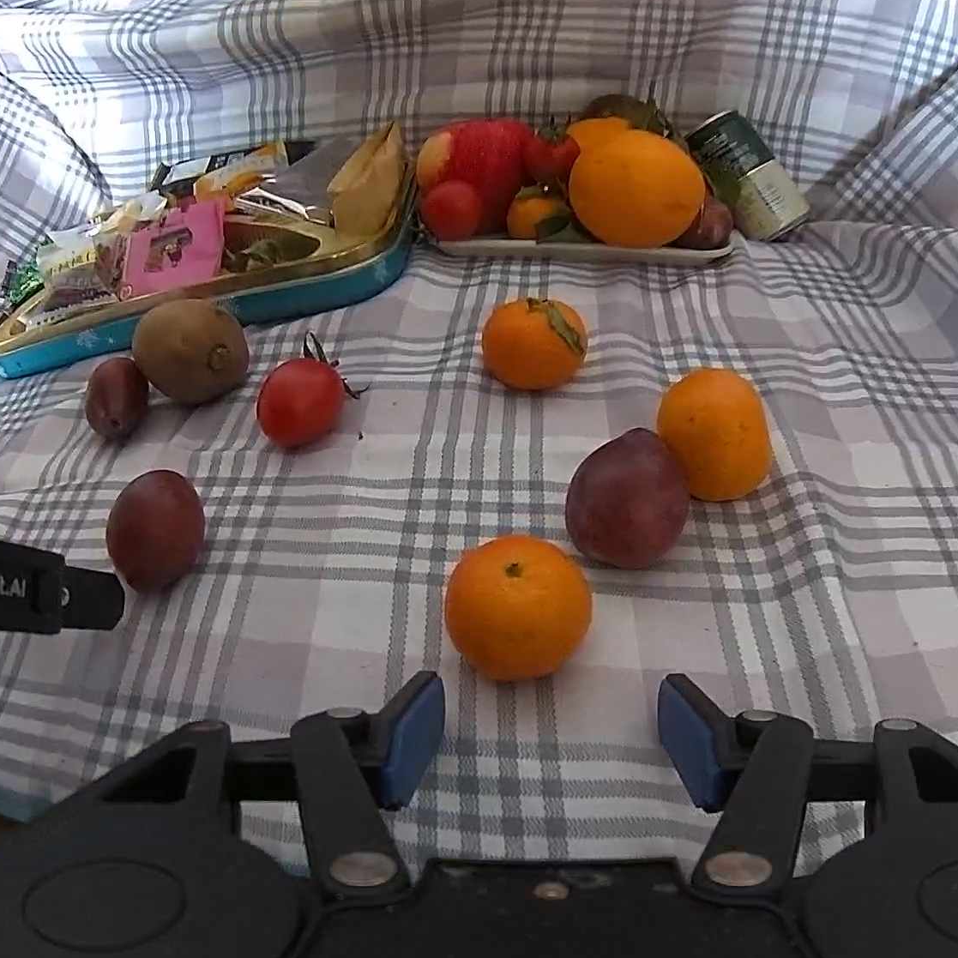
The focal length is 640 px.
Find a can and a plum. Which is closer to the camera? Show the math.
Can: pixel (726, 146), depth ≈ 37.3 cm
Plum: pixel (626, 495), depth ≈ 18.6 cm
Depths: 18.6 < 37.3
Answer: plum
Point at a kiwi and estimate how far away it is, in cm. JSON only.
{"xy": [188, 344], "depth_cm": 24.0}
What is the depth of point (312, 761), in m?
0.08
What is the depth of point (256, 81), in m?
0.38
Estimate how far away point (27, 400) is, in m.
0.28
